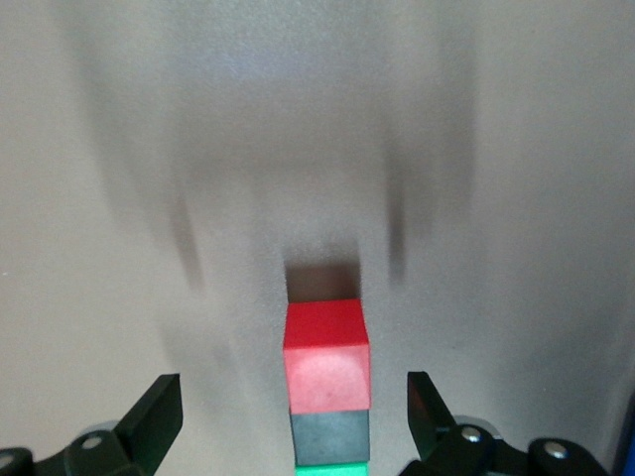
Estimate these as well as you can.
Operator: Now find how far the point at x=426, y=116 is from the point at x=581, y=107. In inches, please. Answer in a sentence.
Robot: The point at x=581, y=107 and the point at x=426, y=116 are 2.5 in apart.
Operator: Can you estimate how far the point at x=579, y=279 is from the point at x=431, y=148? In inches, please. Answer in a sentence.
Robot: In the real scene, the point at x=431, y=148 and the point at x=579, y=279 are separated by 4.0 in, point to point.
Operator: In the actual world, the point at x=233, y=297 is how far from the point at x=410, y=23? In inches, please. Answer in a sentence.
Robot: Going straight from the point at x=233, y=297 to the point at x=410, y=23 covers 5.5 in.
